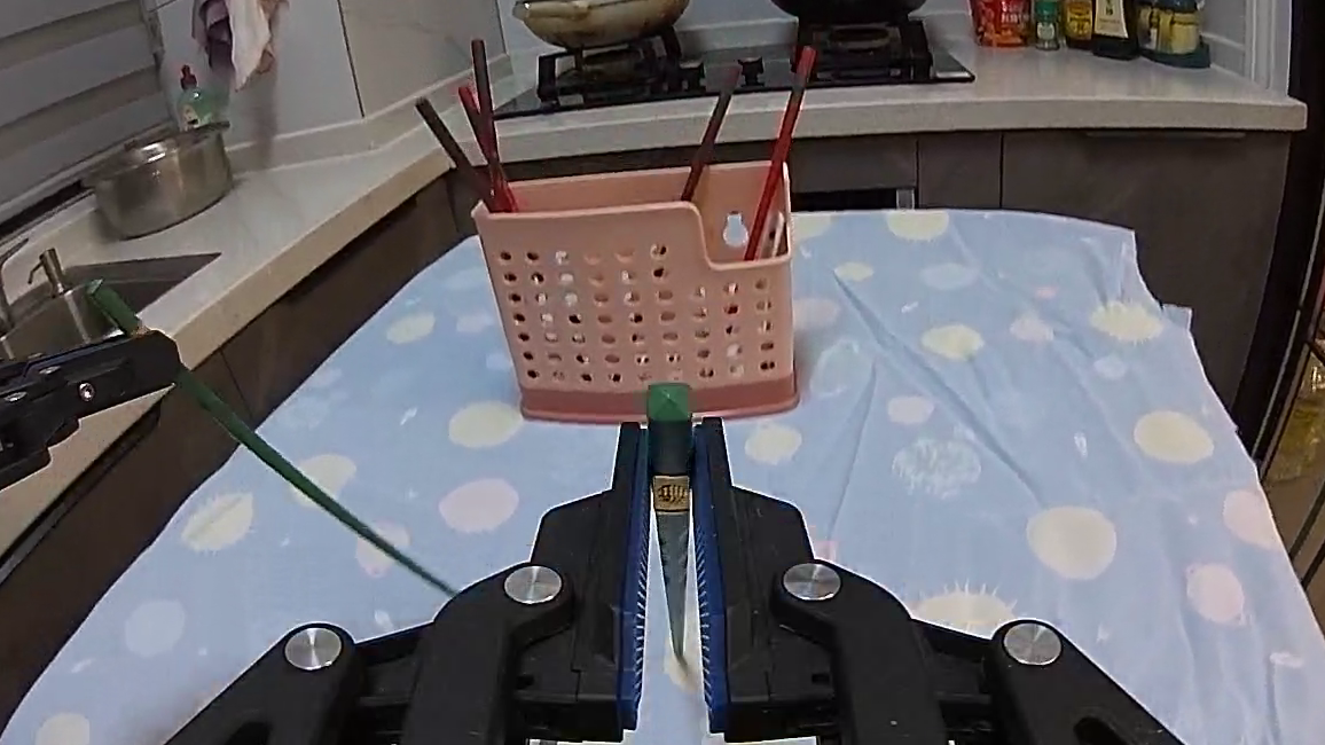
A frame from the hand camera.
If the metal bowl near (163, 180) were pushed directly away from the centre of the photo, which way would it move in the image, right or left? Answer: Left.
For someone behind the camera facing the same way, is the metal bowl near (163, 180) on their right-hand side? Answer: No.
